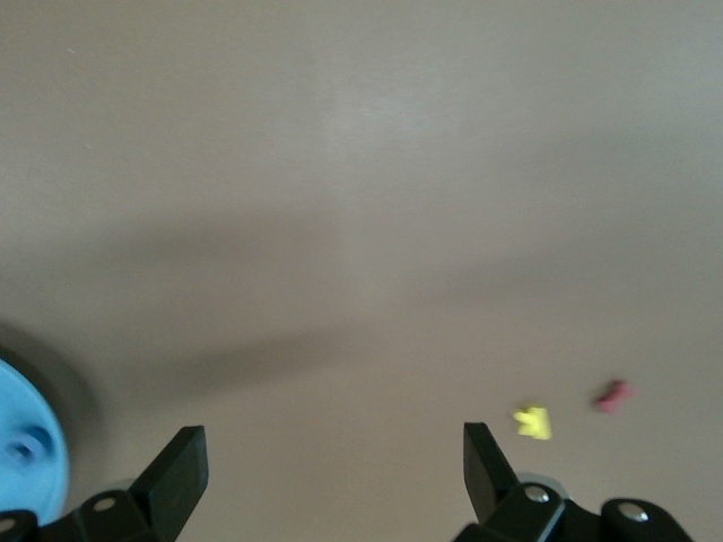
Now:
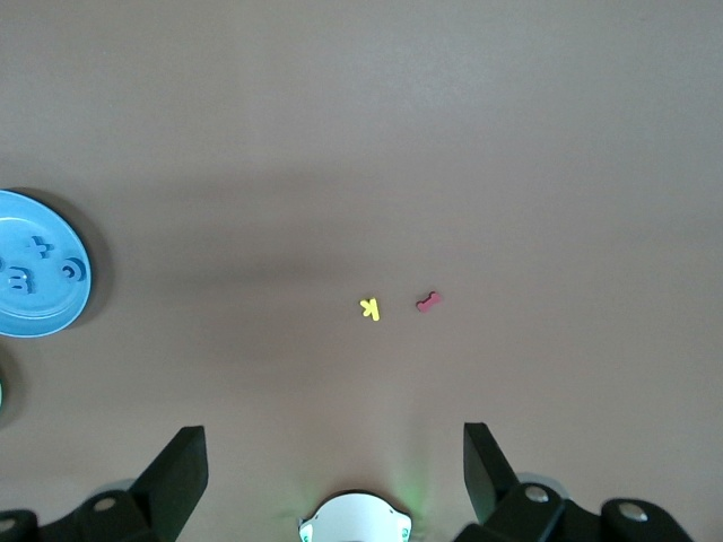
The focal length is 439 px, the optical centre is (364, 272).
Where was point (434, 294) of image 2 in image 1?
[620, 384]
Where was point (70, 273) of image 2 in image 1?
[24, 457]
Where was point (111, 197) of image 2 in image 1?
[95, 306]
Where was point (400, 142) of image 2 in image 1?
[568, 163]
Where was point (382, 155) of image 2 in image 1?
[542, 185]
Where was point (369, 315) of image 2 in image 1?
[528, 431]
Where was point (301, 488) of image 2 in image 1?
out of view
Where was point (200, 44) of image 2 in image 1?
[247, 27]
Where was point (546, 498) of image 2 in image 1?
on the gripper
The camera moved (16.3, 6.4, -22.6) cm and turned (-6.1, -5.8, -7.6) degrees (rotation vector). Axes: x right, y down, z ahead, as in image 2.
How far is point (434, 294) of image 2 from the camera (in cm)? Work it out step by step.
Same point in image 1: (620, 384)
Lens distortion: small
Corrected for the turn = (620, 384) rotated by (6.1, 5.8, 7.6) degrees = (660, 378)
Parallax in x = 660 - 434 = 226 px
Pixels from centre = 660 - 364 = 296 px
Depth = (focal length * move right - pixels from centre * move ahead) / parallax = (439 * 16.3 - 296 * (-22.6)) / 226 = (7155.7 - (-6689.6)) / 226 = 13845.3 / 226 = 61.3 cm
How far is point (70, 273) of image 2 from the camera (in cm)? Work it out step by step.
Same point in image 1: (24, 457)
Lens distortion: small
Corrected for the turn = (24, 457) rotated by (6.1, 5.8, 7.6) degrees = (83, 355)
Parallax in y = 355 - 273 = 82 px
Pixels from centre = 355 - 272 = 83 px
Depth = (focal length * move down - pixels from centre * move ahead) / parallax = (439 * 6.4 - 83 * (-22.6)) / 82 = (2809.6 - (-1875.8)) / 82 = 4685.4 / 82 = 57.1 cm
